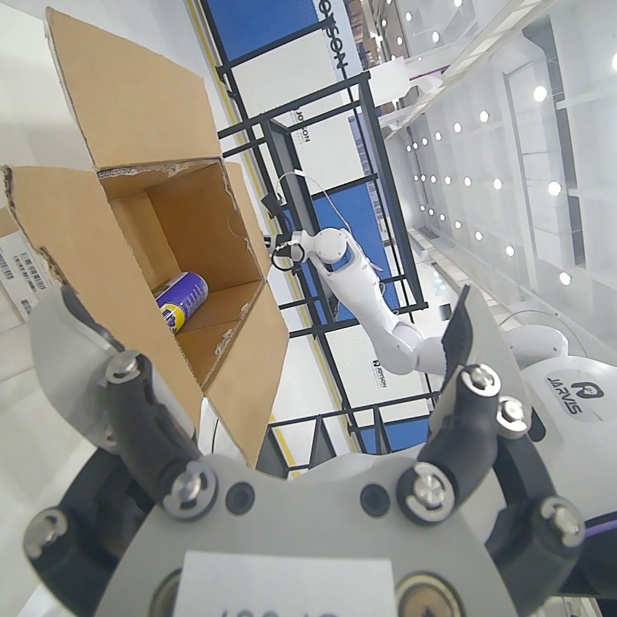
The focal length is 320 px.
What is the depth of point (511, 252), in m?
5.388
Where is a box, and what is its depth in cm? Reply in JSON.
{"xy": [159, 207], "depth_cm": 56.1}
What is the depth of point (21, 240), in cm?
28.0
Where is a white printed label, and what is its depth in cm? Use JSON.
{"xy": [24, 276], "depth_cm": 29.3}
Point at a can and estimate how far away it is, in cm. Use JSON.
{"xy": [185, 292], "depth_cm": 49.5}
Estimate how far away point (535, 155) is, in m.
4.394
